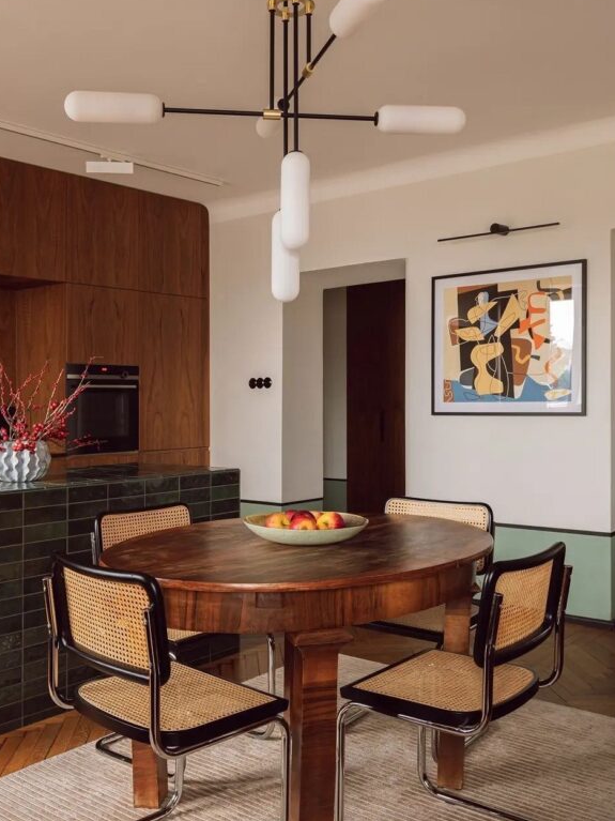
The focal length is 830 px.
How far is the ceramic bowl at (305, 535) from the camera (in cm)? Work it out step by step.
Opposite edges: (244, 524), (368, 522)
Physical size ≈ 36.3 cm
Apparent size = √((368 - 244)² + (524 - 522)²) = 124 px
Distance from the camera = focal length × physical size / apparent size = 830 × 36.3 / 124 = 243.0 cm
